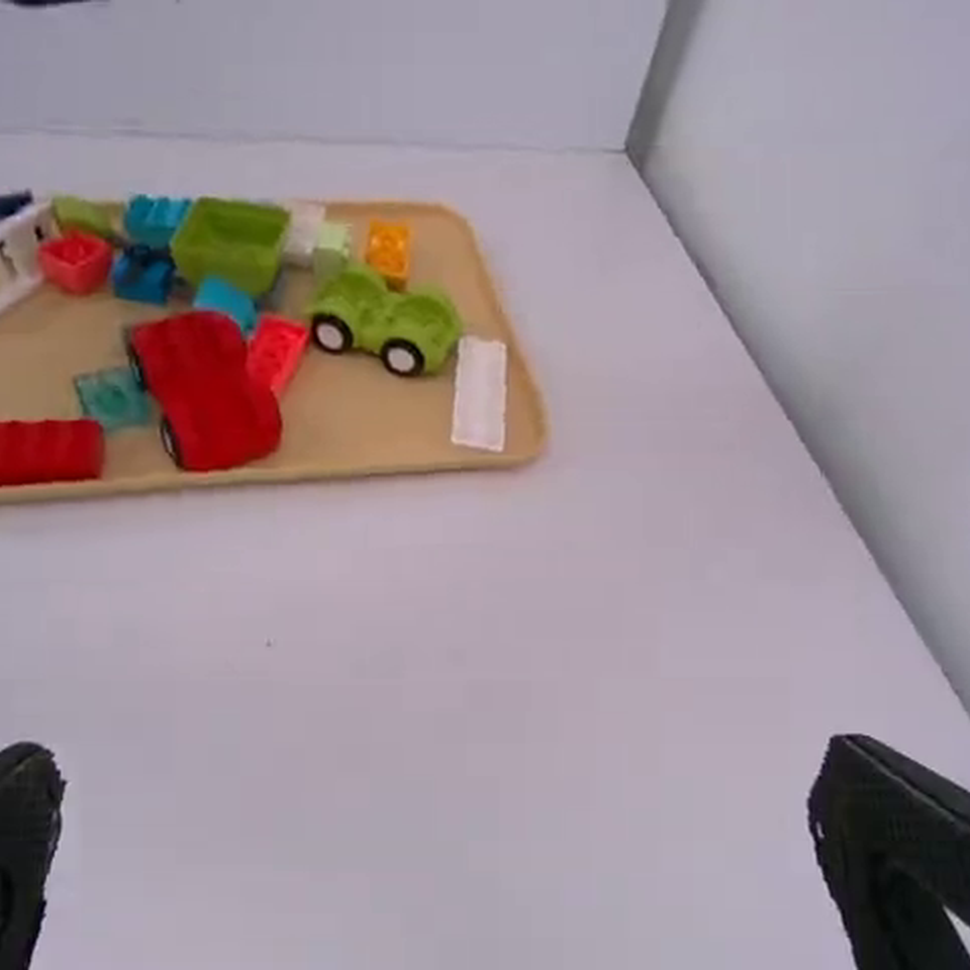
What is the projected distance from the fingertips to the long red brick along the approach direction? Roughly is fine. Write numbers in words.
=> Two hundred ninety-eight millimetres
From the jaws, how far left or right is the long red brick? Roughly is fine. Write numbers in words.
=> Left two hundred seven millimetres
